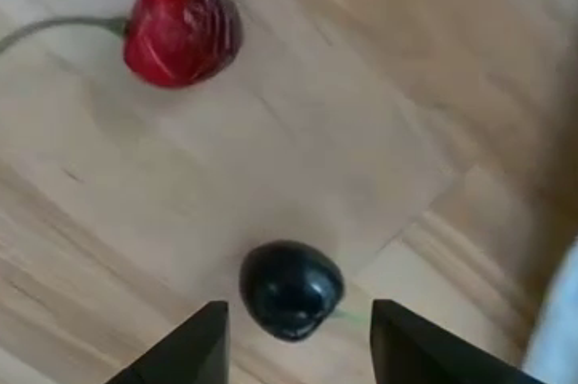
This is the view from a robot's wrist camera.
If the red cherry at pixel (178, 31) were pushed directly away from the centre of the photo, which way would it move in the image, right or left?
left
To centre the red cherry at pixel (178, 31), which direction would be counterproductive to pan, left or right?
right
